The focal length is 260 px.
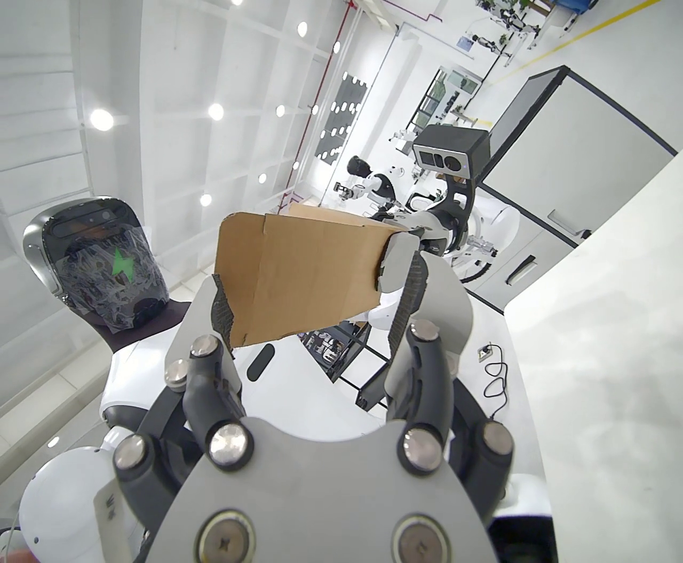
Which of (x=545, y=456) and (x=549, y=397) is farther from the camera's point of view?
(x=549, y=397)

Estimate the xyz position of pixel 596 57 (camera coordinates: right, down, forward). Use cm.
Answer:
(258.3, -209.7, 219.5)

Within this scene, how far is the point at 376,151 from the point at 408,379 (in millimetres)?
7618

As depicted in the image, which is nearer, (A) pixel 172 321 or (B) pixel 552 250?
(A) pixel 172 321

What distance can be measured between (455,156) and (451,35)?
729.8 cm

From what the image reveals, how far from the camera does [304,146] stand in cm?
727.7

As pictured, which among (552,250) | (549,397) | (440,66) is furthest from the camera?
(440,66)

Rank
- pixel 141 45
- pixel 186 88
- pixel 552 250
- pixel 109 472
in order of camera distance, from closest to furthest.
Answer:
pixel 109 472
pixel 552 250
pixel 141 45
pixel 186 88

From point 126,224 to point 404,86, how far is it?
7323 millimetres

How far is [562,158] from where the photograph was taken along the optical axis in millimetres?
725

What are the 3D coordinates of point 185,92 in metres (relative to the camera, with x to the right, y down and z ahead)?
(-2.287, -2.722, 3.796)

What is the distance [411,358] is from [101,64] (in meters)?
4.71

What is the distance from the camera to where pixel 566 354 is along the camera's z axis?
17.75 inches

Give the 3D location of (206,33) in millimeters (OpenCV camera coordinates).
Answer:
(-1897, -3491, 3561)

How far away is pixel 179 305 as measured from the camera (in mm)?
472

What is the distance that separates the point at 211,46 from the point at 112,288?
506.4 centimetres

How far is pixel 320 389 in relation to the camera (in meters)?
0.45

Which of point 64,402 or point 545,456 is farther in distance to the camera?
point 64,402

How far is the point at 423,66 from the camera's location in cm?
563.5

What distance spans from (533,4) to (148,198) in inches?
261.12

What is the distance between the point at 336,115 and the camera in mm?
6956

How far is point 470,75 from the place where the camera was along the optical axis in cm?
527.9

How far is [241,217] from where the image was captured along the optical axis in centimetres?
13.4
